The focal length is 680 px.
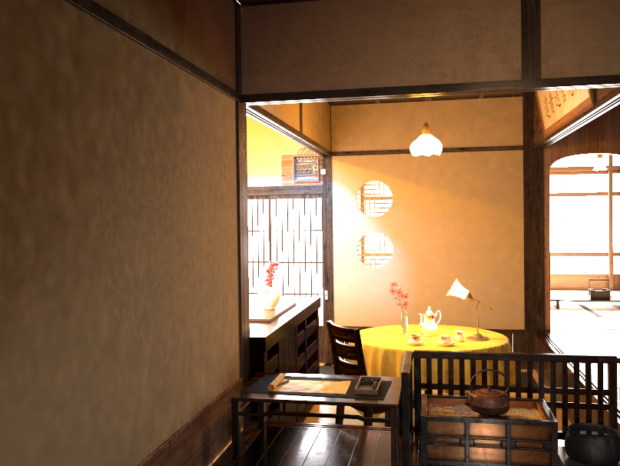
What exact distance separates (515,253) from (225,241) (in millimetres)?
4716

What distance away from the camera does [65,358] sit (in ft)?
7.10

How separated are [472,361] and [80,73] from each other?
8.92 ft

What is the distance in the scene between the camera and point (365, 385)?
3.81 m

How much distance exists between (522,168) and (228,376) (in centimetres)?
493

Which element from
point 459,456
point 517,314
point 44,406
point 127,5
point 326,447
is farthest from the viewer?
point 517,314

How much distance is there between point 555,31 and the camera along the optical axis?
3875 mm

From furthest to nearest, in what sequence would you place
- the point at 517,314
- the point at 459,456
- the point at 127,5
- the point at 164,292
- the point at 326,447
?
the point at 517,314
the point at 326,447
the point at 459,456
the point at 164,292
the point at 127,5

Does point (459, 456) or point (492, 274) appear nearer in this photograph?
point (459, 456)

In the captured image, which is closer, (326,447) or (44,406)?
(44,406)

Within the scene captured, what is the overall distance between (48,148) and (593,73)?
304 cm

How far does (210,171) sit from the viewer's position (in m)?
3.62

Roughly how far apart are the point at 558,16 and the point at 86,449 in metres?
3.30

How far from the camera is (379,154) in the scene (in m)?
7.92

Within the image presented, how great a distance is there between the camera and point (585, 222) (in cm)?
1560

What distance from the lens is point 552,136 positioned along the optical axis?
6.44m

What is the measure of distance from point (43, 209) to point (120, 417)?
3.02 feet

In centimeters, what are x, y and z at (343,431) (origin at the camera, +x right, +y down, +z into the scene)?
(20, 119, 412)

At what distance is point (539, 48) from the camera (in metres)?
3.88

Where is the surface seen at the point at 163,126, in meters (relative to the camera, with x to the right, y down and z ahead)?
(-0.65, -0.47, 2.98)

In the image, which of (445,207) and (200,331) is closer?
(200,331)

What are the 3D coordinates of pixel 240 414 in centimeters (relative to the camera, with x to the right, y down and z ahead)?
(-37, 97, 362)

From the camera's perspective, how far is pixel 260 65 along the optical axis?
417 cm
